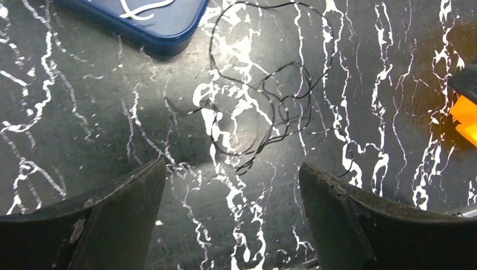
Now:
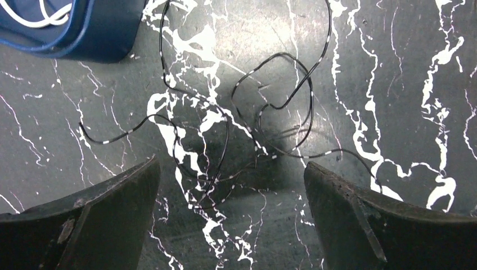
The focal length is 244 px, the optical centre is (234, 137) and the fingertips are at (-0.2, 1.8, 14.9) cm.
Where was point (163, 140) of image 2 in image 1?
[204, 122]
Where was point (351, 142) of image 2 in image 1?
[332, 127]
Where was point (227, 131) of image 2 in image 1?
[252, 116]
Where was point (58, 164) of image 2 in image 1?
[107, 140]
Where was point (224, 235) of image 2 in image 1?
[242, 201]
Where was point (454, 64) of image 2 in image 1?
[388, 80]
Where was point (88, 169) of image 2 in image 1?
[134, 145]
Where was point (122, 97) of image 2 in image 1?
[174, 84]
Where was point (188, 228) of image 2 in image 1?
[215, 196]
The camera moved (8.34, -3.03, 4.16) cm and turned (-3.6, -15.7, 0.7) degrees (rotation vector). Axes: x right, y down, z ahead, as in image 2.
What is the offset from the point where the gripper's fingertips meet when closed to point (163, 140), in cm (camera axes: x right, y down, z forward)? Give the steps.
Same point in image 1: (204, 122)
Lens distortion: small
Without the rotation = (204, 122) rotated by (3.6, 15.7, -0.7) degrees = (271, 106)
Parallax in x = 271 − 163 = 108 px
Pixels from centre = 271 − 234 = 37 px
Depth = (focal length × move right − pixels from centre × move ahead) / parallax = (244 × 8.34 − 37 × 4.16) / 108 = (2034.96 − 153.92) / 108 = 1881.04 / 108 = 17.4 cm
Right of the camera = (x − centre x) × depth / focal length = (163 − 234) × 17.4 / 244 = -5.1 cm
Down from the camera = (y − centre y) × depth / focal length = (140 − 137) × 17.4 / 244 = 0.2 cm
Offset = (right, down, depth) − fingertips = (-5.1, 0.2, 17.4) − (-0.2, 1.8, 14.9) = (-4.9, -1.6, 2.5) cm
Between the fingers? no
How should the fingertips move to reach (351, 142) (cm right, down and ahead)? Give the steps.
Same point in image 1: (332, 127)
Lens distortion: small
Without the rotation = (332, 127) rotated by (3.6, 15.7, -0.7) degrees = (422, 107)
Parallax in x = 422 − 351 = 71 px
Pixels from centre = 422 − 234 = 188 px
Depth = (focal length × move right − pixels from centre × move ahead) / parallax = (244 × 8.34 − 188 × 4.16) / 71 = (2034.96 − 782.08) / 71 = 1252.88 / 71 = 17.6 cm
Right of the camera ≈ 8.6 cm
Down from the camera ≈ 0.3 cm
Offset = (right, down, depth) − fingertips = (8.6, 0.3, 17.6) − (-0.2, 1.8, 14.9) = (8.8, -1.5, 2.7) cm
Between the fingers? no
